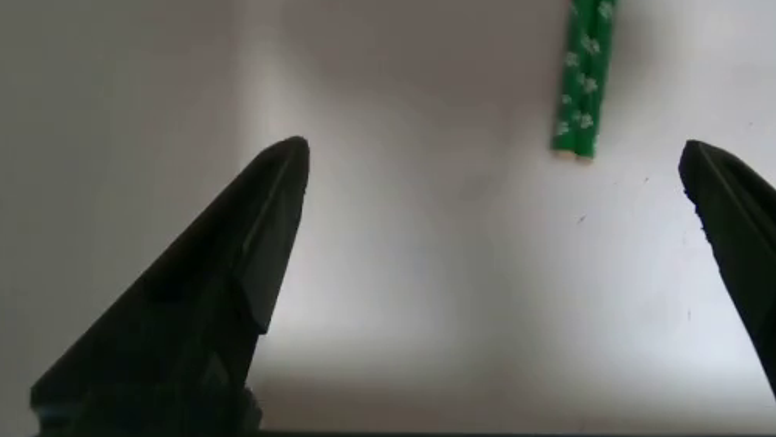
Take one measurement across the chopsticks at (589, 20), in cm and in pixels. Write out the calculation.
Physical size: about 1.6 cm
Endpoints: (569, 17), (613, 24)
Apparent size = sqrt((613 - 569)^2 + (24 - 17)^2) = 45 px
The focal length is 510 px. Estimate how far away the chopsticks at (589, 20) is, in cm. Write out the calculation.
Depth = focal length * physical size / apparent size = 510 * 1.6 / 45 = 18.1 cm
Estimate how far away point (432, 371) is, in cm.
21.0
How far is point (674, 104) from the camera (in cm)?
18.3
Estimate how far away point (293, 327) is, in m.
0.21
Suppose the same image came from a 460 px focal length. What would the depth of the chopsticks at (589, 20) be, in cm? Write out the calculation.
Depth = focal length * physical size / apparent size = 460 * 1.6 / 45 = 16.4 cm
